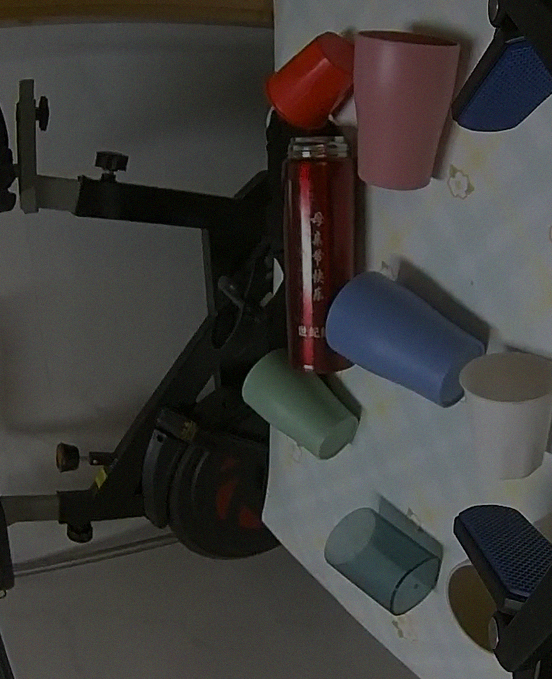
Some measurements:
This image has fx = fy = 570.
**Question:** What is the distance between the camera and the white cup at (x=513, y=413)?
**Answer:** 0.315 meters

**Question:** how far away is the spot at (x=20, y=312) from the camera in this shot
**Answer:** 1.119 meters

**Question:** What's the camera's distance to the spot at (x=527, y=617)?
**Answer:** 0.076 meters

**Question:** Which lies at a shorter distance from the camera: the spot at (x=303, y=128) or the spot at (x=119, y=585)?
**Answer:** the spot at (x=303, y=128)

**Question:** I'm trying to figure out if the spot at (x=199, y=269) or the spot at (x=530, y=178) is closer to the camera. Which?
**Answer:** the spot at (x=530, y=178)

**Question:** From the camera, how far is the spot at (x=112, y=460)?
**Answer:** 1.037 meters

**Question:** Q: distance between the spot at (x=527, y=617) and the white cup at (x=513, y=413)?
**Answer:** 0.259 meters

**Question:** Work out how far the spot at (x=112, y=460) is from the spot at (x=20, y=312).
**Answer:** 0.370 meters

